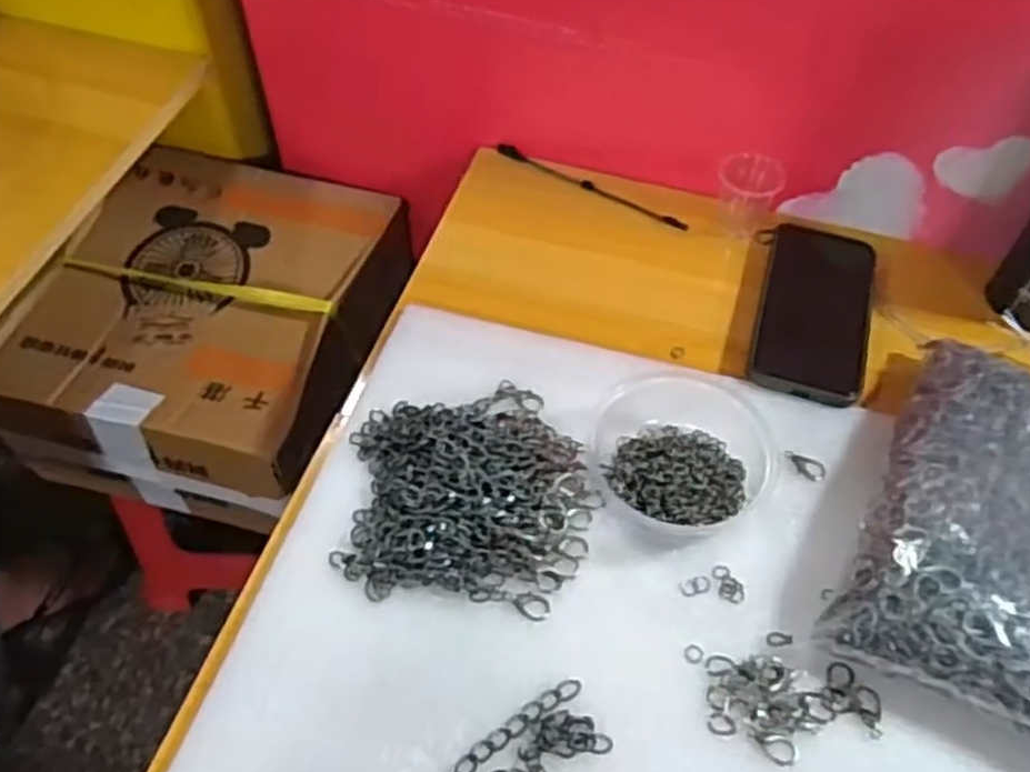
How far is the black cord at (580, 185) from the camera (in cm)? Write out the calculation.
Edge pixels: (496, 146), (688, 230)
Physical span across the view: about 18.0 cm
Apparent span = sqrt((688 - 496)^2 + (230 - 146)^2) = 210 px
Focal length: about 860 px
Distance = focal length * physical span / apparent span = 860 * 18.0 / 210 = 73.7 cm
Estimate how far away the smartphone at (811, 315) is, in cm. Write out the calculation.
Edge pixels: (831, 232), (800, 398)
Physical span across the view: about 12.8 cm
Apparent span = sqrt((831 - 800)^2 + (398 - 232)^2) = 169 px
Distance = focal length * physical span / apparent span = 860 * 12.8 / 169 = 65.1 cm
